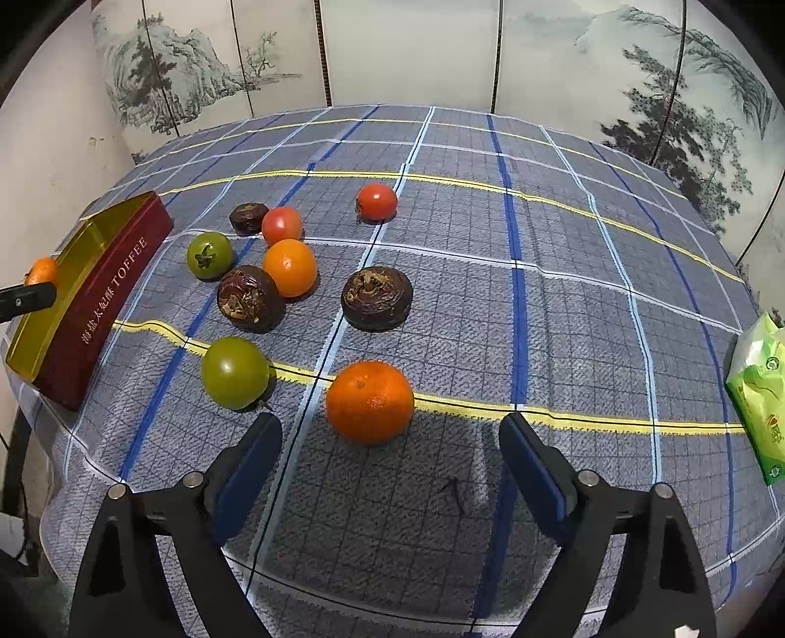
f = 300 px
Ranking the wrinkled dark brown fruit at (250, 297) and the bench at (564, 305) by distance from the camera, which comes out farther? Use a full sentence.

Between the bench at (564, 305) and the wrinkled dark brown fruit at (250, 297), the one that lies farther from the camera is the bench.

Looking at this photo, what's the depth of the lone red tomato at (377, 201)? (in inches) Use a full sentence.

The lone red tomato at (377, 201) lies at roughly 8.3 in from the camera.

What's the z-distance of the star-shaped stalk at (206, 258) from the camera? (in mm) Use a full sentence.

From the viewpoint of this photo, the star-shaped stalk at (206, 258) is 181 mm away.

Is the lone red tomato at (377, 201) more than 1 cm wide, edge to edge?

yes

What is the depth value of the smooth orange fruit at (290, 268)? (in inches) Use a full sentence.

From the lens, the smooth orange fruit at (290, 268) is about 6.6 in away.

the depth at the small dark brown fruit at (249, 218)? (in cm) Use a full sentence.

The small dark brown fruit at (249, 218) has a depth from the camera of 21.5 cm.

